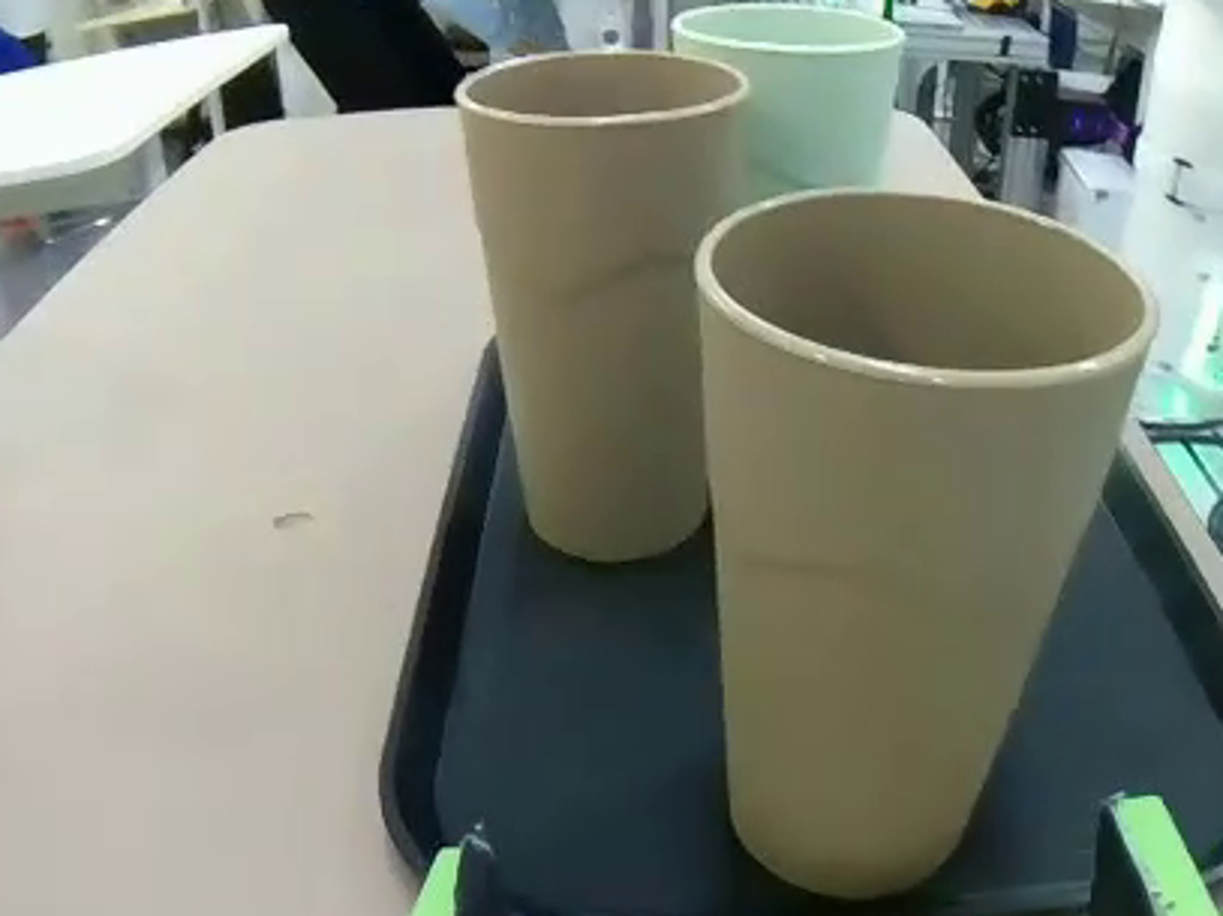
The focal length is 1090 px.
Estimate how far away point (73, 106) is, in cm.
101.6
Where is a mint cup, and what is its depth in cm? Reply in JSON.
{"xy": [821, 64], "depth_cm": 35.0}
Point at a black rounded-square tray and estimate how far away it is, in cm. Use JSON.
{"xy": [560, 710], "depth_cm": 32.1}
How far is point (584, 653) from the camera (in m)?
0.341
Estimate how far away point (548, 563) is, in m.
0.375
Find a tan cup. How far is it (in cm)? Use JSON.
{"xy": [899, 554], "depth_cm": 18.8}
